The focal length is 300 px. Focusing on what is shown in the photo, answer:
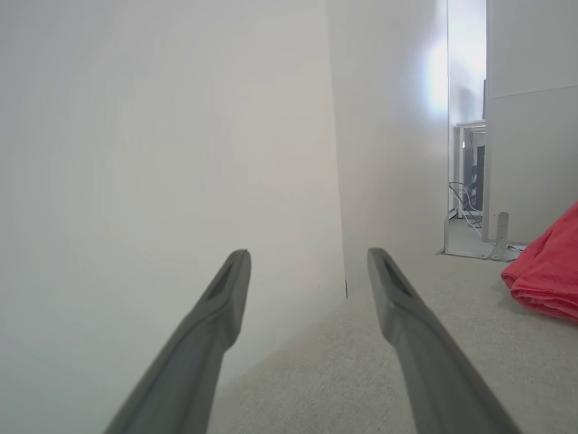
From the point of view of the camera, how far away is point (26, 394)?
28.9cm

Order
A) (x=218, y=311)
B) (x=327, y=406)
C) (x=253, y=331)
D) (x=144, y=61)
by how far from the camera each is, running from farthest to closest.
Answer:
1. (x=253, y=331)
2. (x=144, y=61)
3. (x=327, y=406)
4. (x=218, y=311)

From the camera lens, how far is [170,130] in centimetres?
37.3

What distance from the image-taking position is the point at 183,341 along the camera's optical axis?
0.232 feet

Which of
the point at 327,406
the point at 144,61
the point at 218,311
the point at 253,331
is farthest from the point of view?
the point at 253,331

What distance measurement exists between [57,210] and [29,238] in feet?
0.109

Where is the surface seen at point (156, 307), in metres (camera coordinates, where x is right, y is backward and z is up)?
(-0.163, -0.378, -0.112)

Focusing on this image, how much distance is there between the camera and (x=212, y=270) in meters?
0.432

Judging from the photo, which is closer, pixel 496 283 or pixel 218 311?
pixel 218 311

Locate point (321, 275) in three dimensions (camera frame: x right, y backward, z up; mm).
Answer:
(67, -616, -123)

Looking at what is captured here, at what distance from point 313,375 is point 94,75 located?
0.373 meters

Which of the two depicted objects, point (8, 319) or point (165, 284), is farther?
point (165, 284)

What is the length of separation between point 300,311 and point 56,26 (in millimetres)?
525

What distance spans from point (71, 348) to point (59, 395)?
0.048 metres

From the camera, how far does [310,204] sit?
0.581 metres

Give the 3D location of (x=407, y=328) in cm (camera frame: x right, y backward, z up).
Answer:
(2.8, -6.8, -2.6)

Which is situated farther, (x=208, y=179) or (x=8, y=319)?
(x=208, y=179)

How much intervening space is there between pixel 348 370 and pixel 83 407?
28.4 cm

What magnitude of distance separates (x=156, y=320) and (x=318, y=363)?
209mm

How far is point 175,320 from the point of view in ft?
1.298

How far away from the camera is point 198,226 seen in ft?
1.356

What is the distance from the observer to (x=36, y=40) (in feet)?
0.879

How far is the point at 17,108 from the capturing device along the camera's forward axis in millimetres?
267
